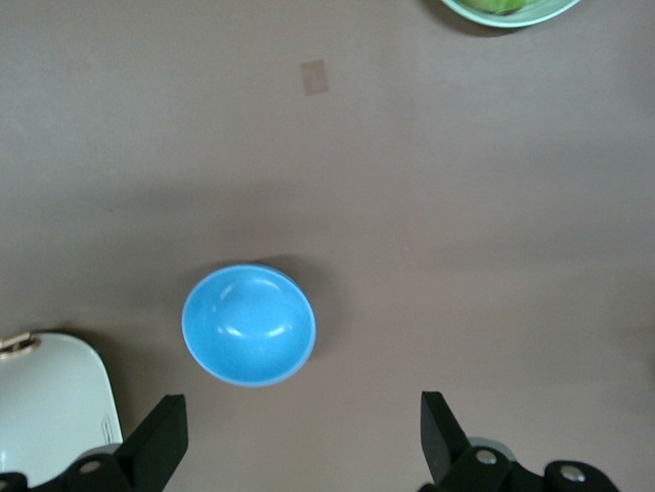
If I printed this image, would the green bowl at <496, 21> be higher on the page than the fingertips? yes
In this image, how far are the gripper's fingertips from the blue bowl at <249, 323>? 29.7 cm
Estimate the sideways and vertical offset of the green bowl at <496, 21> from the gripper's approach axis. right by 16.0 cm / up by 25.1 cm
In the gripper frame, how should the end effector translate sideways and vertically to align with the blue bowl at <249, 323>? left by 8.3 cm / down by 4.5 cm
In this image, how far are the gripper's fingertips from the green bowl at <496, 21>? 36.6 cm
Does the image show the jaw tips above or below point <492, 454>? above
